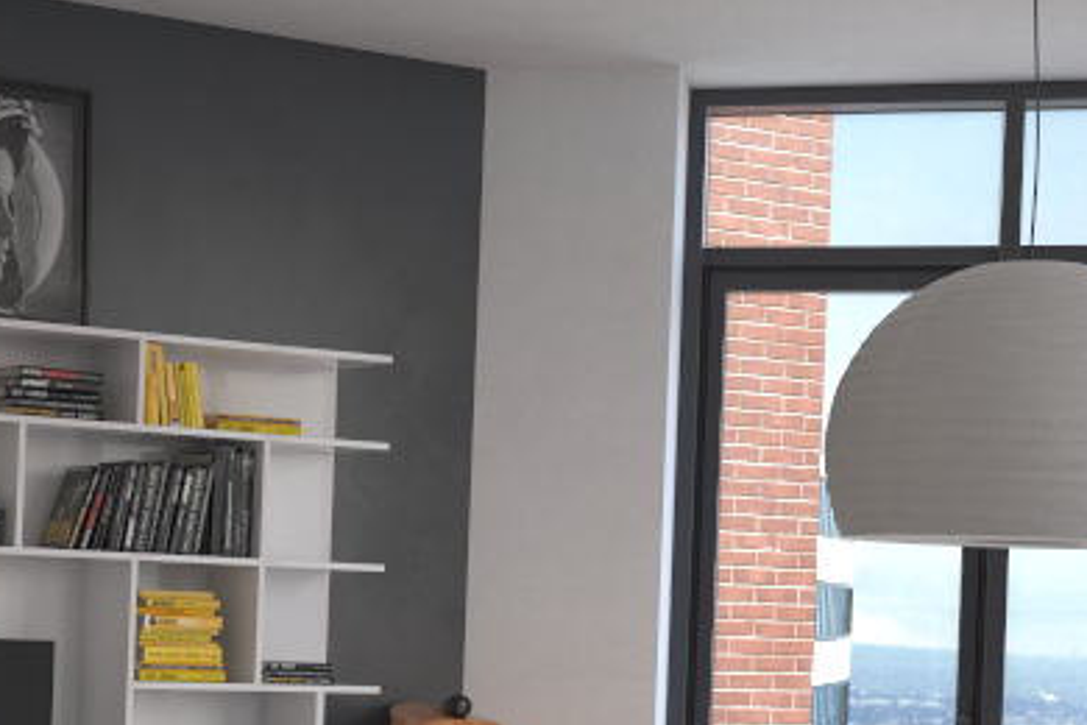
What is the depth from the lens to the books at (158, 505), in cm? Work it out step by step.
Opposite edges: (163, 462), (152, 551)
Actual size across the line of sight: about 24.9 cm
Size in pixels = sqrt((163 - 152)^2 + (551 - 462)^2) = 90 px
Focal length: about 2470 px
Depth = focal length * actual size / size in pixels = 2470 * 24.9 / 90 = 683.4 cm
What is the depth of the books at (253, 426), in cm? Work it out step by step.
Opposite edges: (205, 421), (301, 428)
Actual size across the line of sight: about 27.5 cm
Size in pixels = sqrt((301 - 205)^2 + (428 - 421)^2) = 96 px
Depth = focal length * actual size / size in pixels = 2470 * 27.5 / 96 = 707.6 cm
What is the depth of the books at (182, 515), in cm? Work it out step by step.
Opposite edges: (194, 467), (178, 553)
Actual size across the line of sight: about 24.6 cm
Size in pixels = sqrt((194 - 178)^2 + (553 - 467)^2) = 87 px
Depth = focal length * actual size / size in pixels = 2470 * 24.6 / 87 = 698.4 cm
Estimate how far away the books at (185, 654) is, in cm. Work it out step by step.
Opposite edges: (139, 656), (223, 656)
Actual size across the line of sight: about 23.7 cm
Size in pixels = 223 - 139 = 84 px
Depth = focal length * actual size / size in pixels = 2470 * 23.7 / 84 = 696.9 cm
